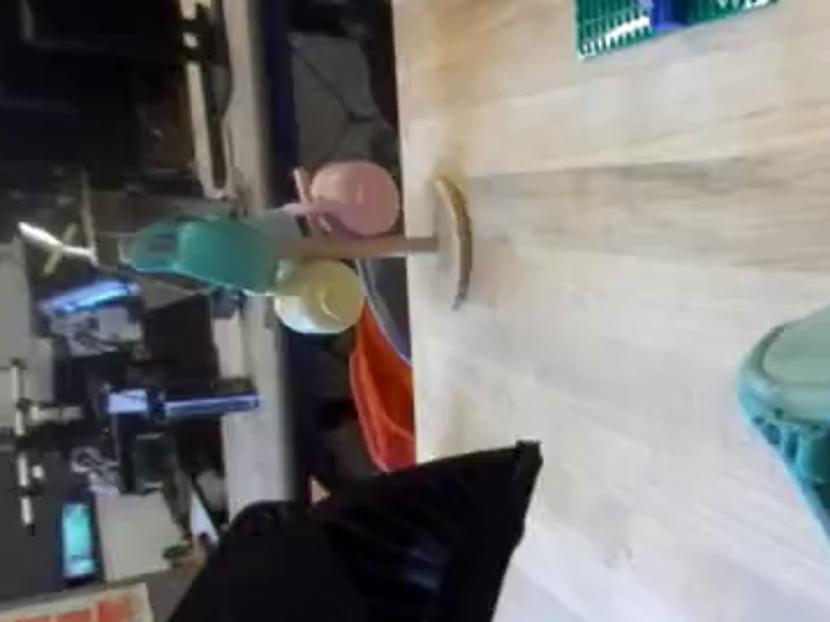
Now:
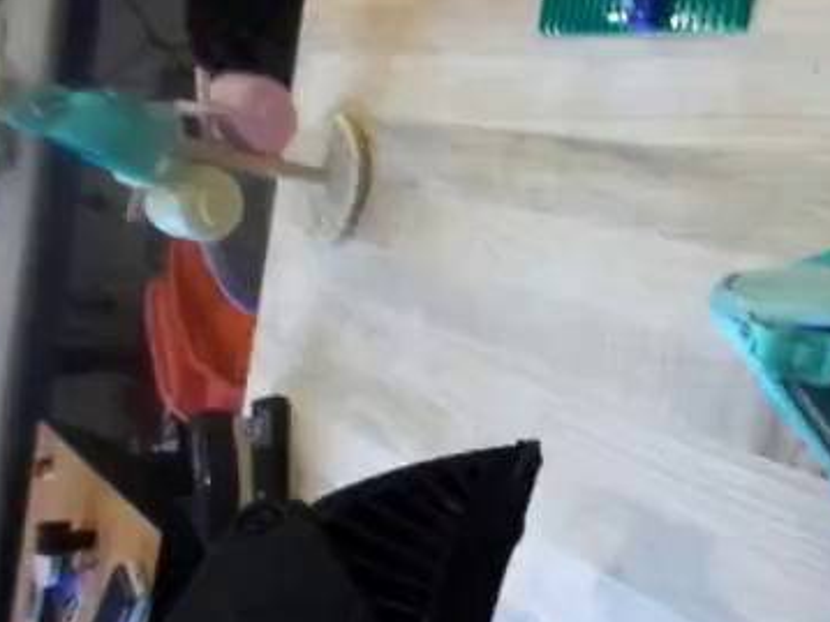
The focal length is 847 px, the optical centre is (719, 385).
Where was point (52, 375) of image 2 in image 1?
[317, 430]
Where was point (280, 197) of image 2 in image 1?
[409, 270]
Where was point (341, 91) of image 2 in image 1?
[436, 155]
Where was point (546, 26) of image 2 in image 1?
[584, 46]
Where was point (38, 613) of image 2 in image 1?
out of view
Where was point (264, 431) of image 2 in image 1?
hidden
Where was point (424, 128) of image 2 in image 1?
[504, 179]
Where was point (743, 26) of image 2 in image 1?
out of view
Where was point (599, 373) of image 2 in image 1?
[695, 427]
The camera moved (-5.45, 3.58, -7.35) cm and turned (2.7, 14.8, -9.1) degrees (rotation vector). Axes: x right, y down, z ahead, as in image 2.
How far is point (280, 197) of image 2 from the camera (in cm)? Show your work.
Match in image 1: (409, 270)
Lens distortion: small
Without the rotation = (409, 270) rotated by (-2.7, -14.8, 9.1) degrees = (156, 225)
Parallax in x = 156 − 280 = -124 px
Pixels from centre = 156 − 719 = -563 px
Depth = (focal length × move right − pixels from centre × move ahead) ÷ parallax = (847 × (-5.45) − (-563) × (-7.35)) ÷ (-124) = (-4616.15 − 4138.05) ÷ (-124) = -8754.2 ÷ (-124) = 70.6 cm
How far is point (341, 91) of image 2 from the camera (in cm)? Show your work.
Match in image 1: (436, 155)
Lens distortion: small
Without the rotation = (436, 155) rotated by (-2.7, -14.8, 9.1) degrees = (215, 106)
Parallax in x = 215 − 341 = -126 px
Pixels from centre = 215 − 719 = -504 px
Depth = (focal length × move right − pixels from centre × move ahead) ÷ parallax = (847 × (-5.45) − (-504) × (-7.35)) ÷ (-126) = (-4616.15 − 3704.4) ÷ (-126) = -8320.55 ÷ (-126) = 66.0 cm
